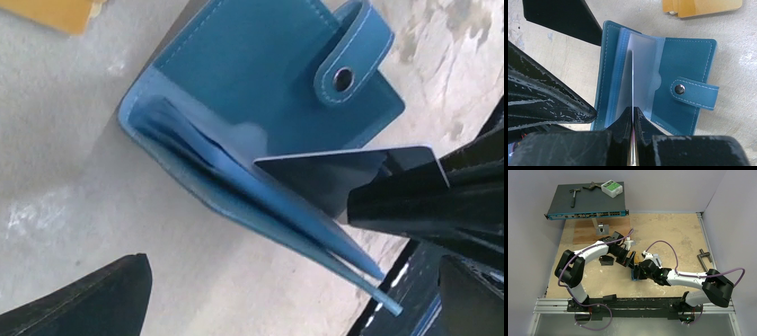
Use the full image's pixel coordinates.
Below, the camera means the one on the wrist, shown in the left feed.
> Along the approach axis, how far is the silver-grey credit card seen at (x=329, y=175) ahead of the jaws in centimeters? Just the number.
3.6
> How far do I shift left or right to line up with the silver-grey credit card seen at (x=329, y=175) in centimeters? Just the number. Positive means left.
-1.2
